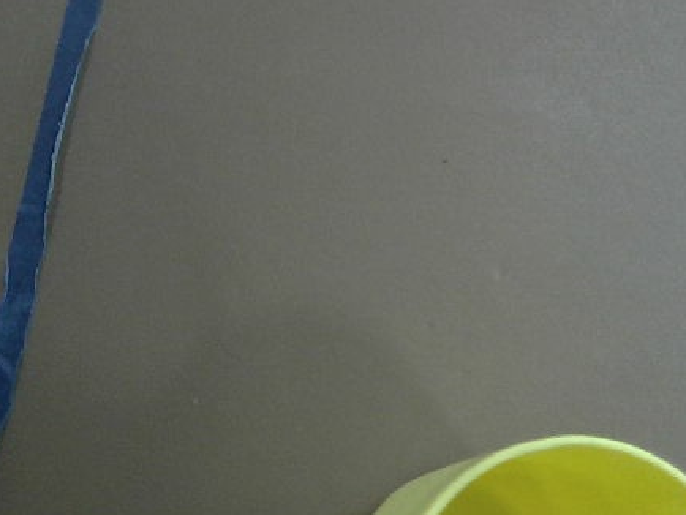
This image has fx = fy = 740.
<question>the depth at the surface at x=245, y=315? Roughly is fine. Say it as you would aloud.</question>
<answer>Two hundred twenty millimetres.</answer>
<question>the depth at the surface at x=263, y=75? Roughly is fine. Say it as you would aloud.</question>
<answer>Two hundred forty millimetres.</answer>
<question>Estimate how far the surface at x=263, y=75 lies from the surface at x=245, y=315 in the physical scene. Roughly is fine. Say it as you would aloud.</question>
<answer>Seventy-nine millimetres.</answer>
